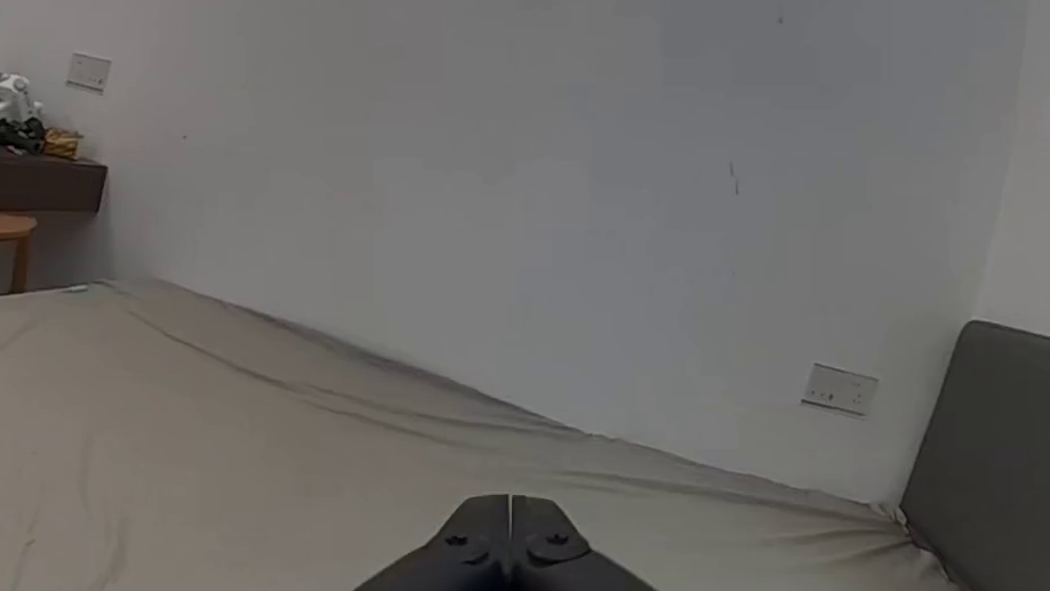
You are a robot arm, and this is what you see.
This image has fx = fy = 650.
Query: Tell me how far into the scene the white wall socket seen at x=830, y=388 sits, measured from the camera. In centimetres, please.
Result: about 136.4 cm
